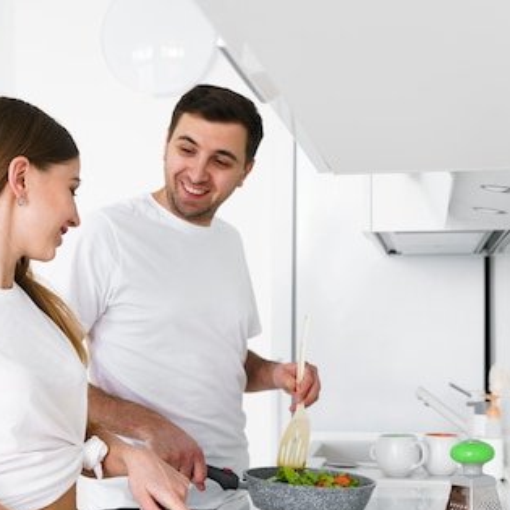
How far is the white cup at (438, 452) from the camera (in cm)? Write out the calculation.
Edge pixels: (441, 432), (441, 478)
True span ~ 10.7 cm
Span in pixels = 478 - 432 = 46 px
Focal length ~ 970 px
Depth = focal length * true span / span in pixels = 970 * 10.7 / 46 = 225.6 cm
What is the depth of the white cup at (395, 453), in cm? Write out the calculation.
Edge pixels: (371, 455), (425, 455)
True span ~ 12.5 cm
Span in pixels = 425 - 371 = 54 px
Depth = focal length * true span / span in pixels = 970 * 12.5 / 54 = 224.5 cm
